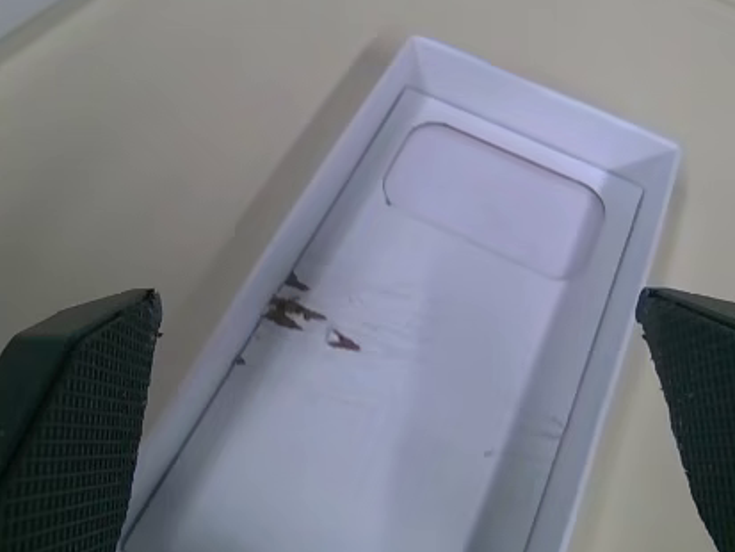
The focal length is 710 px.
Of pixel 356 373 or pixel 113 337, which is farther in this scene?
pixel 356 373

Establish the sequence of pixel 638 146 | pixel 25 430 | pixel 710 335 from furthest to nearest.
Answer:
1. pixel 638 146
2. pixel 710 335
3. pixel 25 430

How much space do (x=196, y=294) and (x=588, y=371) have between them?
0.109 metres

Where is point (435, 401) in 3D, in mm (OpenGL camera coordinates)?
(18, -33, -186)

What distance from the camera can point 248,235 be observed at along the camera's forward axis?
0.200 metres

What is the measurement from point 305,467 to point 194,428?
0.095 ft

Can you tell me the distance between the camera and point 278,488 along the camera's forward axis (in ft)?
0.547

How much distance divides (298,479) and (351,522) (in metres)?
0.016

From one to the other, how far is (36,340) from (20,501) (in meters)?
0.020

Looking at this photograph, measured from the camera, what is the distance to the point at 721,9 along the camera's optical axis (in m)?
0.280

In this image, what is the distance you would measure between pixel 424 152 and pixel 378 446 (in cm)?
9.7

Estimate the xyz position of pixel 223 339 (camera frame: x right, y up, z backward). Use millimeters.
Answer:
(-36, -16, -175)

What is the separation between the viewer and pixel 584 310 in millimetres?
206

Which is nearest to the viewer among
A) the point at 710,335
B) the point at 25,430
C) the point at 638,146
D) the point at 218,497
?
the point at 25,430

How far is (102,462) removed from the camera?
0.077 metres

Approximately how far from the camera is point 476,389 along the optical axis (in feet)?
0.623

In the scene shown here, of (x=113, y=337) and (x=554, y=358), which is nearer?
(x=113, y=337)

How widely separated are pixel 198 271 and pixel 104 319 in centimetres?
11.0

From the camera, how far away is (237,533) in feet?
0.526

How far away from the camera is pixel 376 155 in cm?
22.2

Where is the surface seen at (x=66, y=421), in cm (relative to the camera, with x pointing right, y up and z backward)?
(-3.0, -1.5, -6.9)

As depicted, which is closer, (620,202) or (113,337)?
(113,337)

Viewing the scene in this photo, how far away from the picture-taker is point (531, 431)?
0.185 metres
